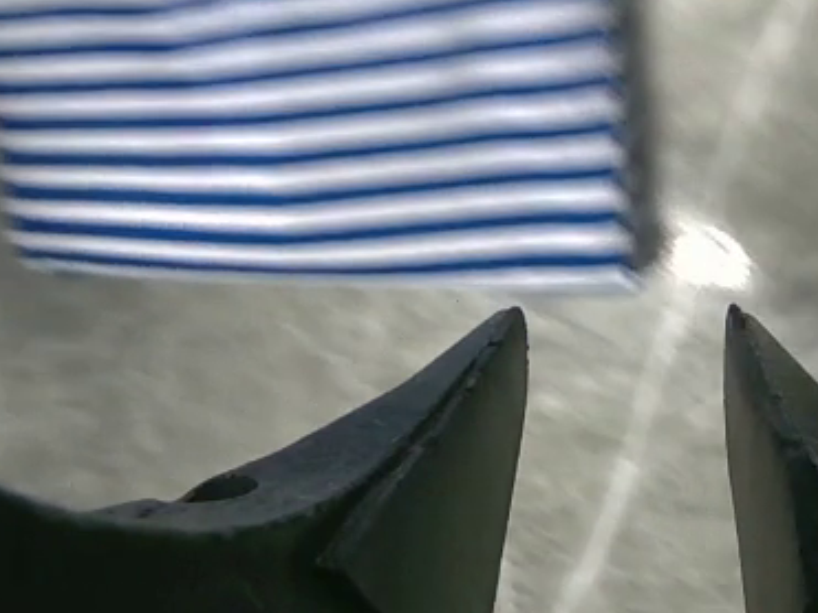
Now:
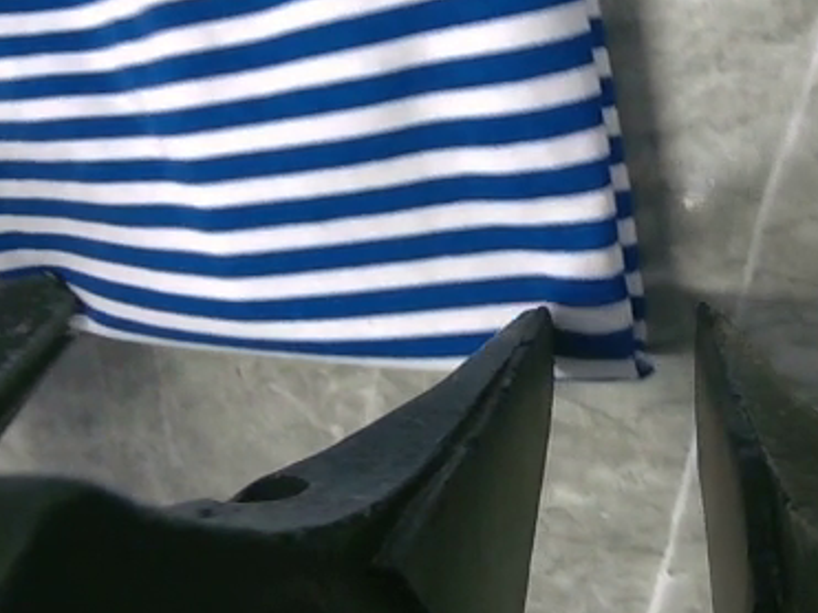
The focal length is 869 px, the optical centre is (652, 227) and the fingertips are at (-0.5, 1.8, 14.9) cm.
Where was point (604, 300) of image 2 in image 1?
[603, 232]
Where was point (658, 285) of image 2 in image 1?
[644, 223]
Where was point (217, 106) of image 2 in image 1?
[280, 67]
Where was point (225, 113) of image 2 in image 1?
[287, 73]
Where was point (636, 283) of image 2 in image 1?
[633, 218]
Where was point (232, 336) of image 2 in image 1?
[269, 264]
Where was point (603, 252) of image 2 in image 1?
[610, 195]
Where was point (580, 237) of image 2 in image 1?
[594, 182]
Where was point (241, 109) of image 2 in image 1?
[303, 69]
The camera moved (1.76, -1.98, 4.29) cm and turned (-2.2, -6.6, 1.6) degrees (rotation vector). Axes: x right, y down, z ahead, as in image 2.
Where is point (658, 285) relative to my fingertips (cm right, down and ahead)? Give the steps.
Match in image 1: (644, 223)
Lens distortion: small
With the camera's turn undone = (644, 223) rotated by (2.2, 6.6, -1.6) degrees = (744, 188)
Disparity in y = 188 - 285 = -97 px
Pixels from centre = 188 - 227 = -39 px
Depth = (focal length * move down - pixels from centre * move ahead) / disparity = (869 * (-1.98) - (-39) * 4.29) / (-97) = (-1720.62 - (-167.31)) / (-97) = -1553.31 / (-97) = 16.0 cm
Right of the camera = (x - centre x) * depth / focal length = (658 - 652) * 16.0 / 869 = 0.1 cm
Down from the camera = (y - centre y) * depth / focal length = (285 - 227) * 16.0 / 869 = 1.1 cm
Offset = (right, down, depth) - fingertips = (0.1, 1.1, 16.0) - (-0.5, 1.8, 14.9) = (0.6, -0.7, 1.1) cm
Would the fingertips close on that exact spot? maybe
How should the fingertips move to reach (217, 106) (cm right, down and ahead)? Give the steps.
Match in image 1: (280, 67)
Lens distortion: small
With the camera's turn undone = (280, 67) rotated by (2.2, 6.6, -1.6) degrees = (387, 48)
Disparity in x = 387 - 217 = 170 px
Pixels from centre = 387 - 652 = -265 px
Depth = (focal length * move right - pixels from centre * move ahead) / disparity = (869 * 1.76 - (-265) * 4.29) / 170 = (1529.44 - (-1136.85)) / 170 = 2666.29 / 170 = 15.7 cm
Right of the camera = (x - centre x) * depth / focal length = (217 - 652) * 15.7 / 869 = -7.9 cm
Down from the camera = (y - centre y) * depth / focal length = (106 - 227) * 15.7 / 869 = -2.2 cm
Offset = (right, down, depth) - fingertips = (-7.9, -2.2, 15.7) - (-0.5, 1.8, 14.9) = (-7.4, -4.0, 0.8) cm
Would the fingertips close on that exact spot? no
